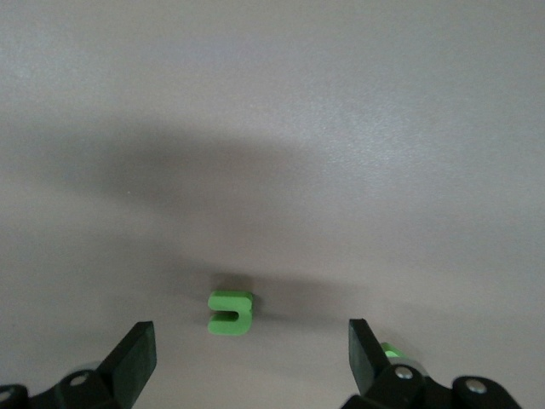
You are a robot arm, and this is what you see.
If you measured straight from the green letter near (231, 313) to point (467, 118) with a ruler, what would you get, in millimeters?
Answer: 166 mm
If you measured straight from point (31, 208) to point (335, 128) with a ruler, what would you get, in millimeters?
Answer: 167 mm
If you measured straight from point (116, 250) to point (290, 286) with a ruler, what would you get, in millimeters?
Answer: 98 mm
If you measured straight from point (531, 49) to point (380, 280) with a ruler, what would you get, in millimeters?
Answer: 142 mm
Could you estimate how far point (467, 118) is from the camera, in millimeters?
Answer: 171 mm
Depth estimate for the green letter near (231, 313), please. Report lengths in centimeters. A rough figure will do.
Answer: 19 cm
